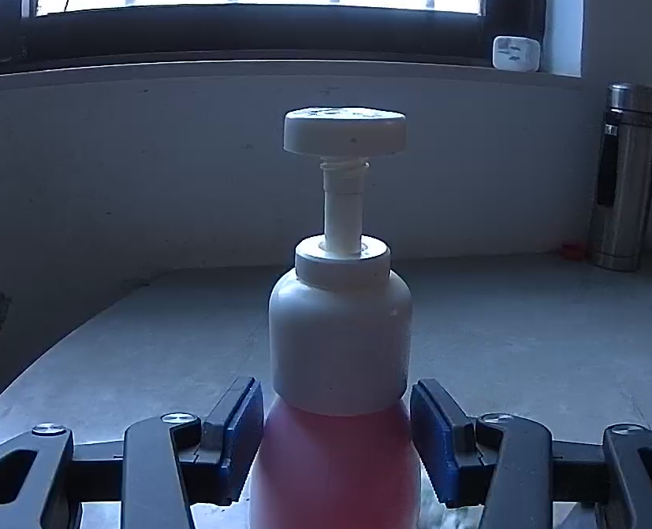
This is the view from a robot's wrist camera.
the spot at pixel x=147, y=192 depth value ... 32.5 in.
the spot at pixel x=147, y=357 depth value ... 23.4 in.
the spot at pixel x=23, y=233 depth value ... 31.9 in.
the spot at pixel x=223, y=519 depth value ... 13.8 in.
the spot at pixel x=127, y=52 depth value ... 38.1 in.
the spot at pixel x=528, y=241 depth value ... 37.4 in.
